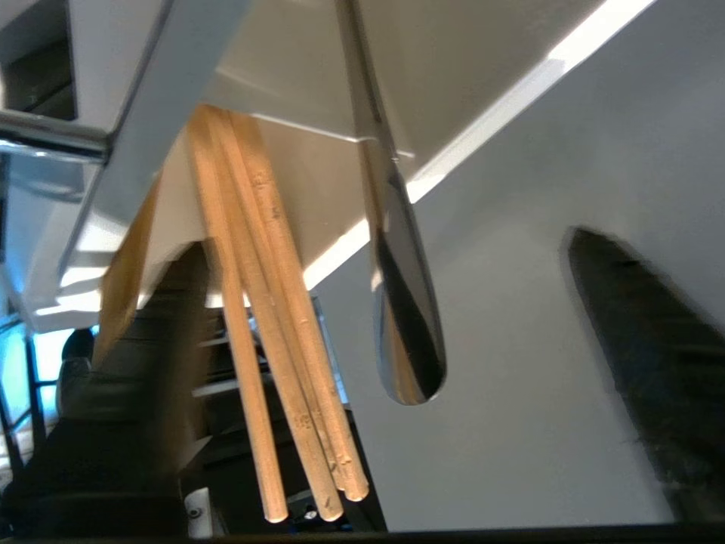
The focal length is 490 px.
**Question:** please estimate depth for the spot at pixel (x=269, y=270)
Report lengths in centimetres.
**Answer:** Roughly 16.3 centimetres.

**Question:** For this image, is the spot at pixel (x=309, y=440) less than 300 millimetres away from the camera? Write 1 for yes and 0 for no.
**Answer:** 1

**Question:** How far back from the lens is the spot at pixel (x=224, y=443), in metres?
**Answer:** Roughly 0.461 metres.

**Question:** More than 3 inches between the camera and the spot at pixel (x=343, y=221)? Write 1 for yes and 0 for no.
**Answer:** 1

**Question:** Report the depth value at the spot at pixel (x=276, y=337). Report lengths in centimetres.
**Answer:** Roughly 16.1 centimetres.

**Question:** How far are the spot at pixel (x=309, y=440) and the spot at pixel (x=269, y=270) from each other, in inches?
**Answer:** Roughly 2.2 inches.

